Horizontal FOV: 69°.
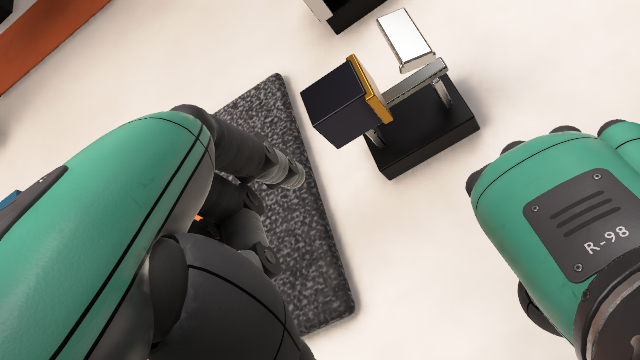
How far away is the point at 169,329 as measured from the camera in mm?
94

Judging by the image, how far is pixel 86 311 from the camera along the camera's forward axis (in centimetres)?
7.5

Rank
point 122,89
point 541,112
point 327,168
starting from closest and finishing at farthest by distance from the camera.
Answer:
point 541,112 < point 327,168 < point 122,89

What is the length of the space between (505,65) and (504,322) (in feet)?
0.787

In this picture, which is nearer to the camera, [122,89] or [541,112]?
[541,112]

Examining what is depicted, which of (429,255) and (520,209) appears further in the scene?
(429,255)

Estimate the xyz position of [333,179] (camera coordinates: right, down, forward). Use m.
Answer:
(0.015, -0.001, 0.499)

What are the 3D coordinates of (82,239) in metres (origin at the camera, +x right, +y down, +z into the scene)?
(-0.042, 0.011, 0.083)

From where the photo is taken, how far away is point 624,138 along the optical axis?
18.8cm

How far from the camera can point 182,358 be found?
9.6cm

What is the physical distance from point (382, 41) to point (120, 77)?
0.494 m

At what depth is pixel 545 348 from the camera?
1.137 ft

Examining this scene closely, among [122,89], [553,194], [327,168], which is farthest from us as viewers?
[122,89]

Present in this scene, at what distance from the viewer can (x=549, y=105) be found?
412 millimetres

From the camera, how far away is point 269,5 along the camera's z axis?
667mm

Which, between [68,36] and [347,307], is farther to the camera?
[68,36]

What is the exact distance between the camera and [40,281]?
0.244ft

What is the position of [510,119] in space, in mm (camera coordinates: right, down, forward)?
(175, -55, 425)

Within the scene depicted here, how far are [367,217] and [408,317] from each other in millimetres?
105

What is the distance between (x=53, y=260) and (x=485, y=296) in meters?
0.362

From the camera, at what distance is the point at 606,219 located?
0.158 meters

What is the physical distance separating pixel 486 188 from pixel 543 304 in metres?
0.058

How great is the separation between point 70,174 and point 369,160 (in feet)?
1.309
